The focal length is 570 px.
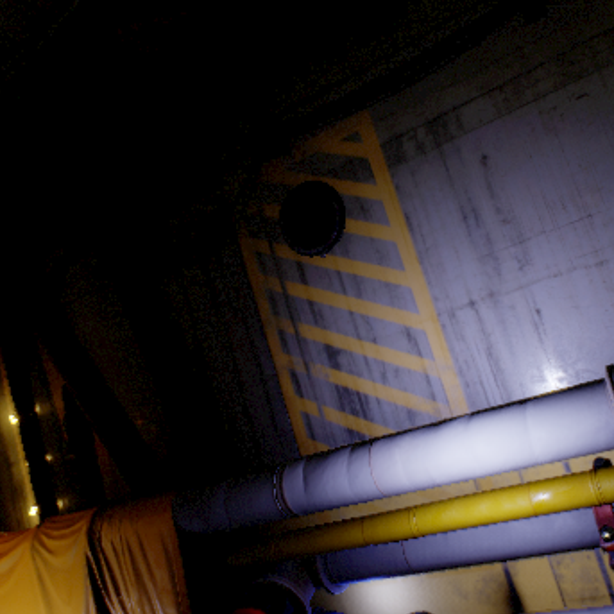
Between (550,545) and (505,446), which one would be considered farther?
(550,545)

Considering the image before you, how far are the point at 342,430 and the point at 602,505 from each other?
2.81 meters

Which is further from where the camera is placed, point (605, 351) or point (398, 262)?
point (398, 262)

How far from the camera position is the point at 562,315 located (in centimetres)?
497

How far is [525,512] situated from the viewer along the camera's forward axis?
422 cm

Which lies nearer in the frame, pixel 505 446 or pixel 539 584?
pixel 505 446

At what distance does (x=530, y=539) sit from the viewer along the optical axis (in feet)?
14.9

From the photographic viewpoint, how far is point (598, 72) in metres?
4.67

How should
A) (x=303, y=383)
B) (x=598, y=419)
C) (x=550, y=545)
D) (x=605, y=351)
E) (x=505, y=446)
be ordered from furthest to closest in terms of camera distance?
1. (x=303, y=383)
2. (x=605, y=351)
3. (x=550, y=545)
4. (x=505, y=446)
5. (x=598, y=419)

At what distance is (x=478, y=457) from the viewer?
14.0 feet

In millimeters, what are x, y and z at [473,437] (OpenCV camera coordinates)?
(1289, 988, 4280)

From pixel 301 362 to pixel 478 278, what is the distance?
2253mm

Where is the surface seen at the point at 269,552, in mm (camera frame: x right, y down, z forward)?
(-298, 2259, 5543)

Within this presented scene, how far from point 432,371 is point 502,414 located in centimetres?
149

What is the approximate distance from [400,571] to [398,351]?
2038 mm

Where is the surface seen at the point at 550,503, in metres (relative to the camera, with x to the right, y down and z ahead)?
(1.82, 1.45, 4.11)

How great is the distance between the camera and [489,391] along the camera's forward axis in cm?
539

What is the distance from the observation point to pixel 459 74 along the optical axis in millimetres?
5362

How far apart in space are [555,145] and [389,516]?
360 centimetres

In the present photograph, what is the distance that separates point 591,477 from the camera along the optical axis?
3978mm

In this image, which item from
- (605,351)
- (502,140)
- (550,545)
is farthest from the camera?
(502,140)

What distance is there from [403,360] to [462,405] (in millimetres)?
748

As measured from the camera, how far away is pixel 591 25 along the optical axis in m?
4.68
